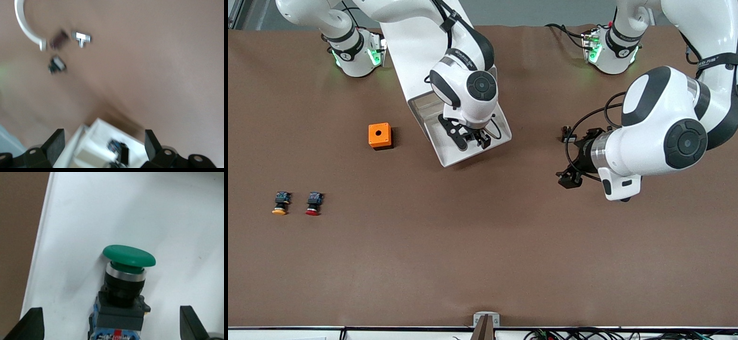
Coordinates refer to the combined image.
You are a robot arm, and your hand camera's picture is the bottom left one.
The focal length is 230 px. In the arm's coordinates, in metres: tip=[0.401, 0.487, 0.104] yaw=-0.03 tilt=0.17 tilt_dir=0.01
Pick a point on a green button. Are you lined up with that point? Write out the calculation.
Green button: at (124, 292)
Spot straight below the gripper: (111, 310)
Offset right in the image: about 0.009 m
Offset up in the image: about 0.014 m
Image right, in the arm's axes = (cos(yaw), sin(yaw)) = (cos(-0.03), sin(-0.03)) = (1.000, -0.030)
Image up, in the arm's axes = (-sin(yaw), cos(yaw)) = (0.030, 1.000)
Move = offset right * image right + offset up * image up = 0.009 * (1.000, -0.030) + 0.014 * (0.030, 1.000) = (0.009, 0.014) m
Goal = tip + move = (0.401, 0.487) + (0.009, 0.014) = (0.410, 0.501) m
Length of the move = sqrt(0.009^2 + 0.014^2) = 0.017 m
Lined up (within 0.02 m)? 0.017 < 0.02, so yes
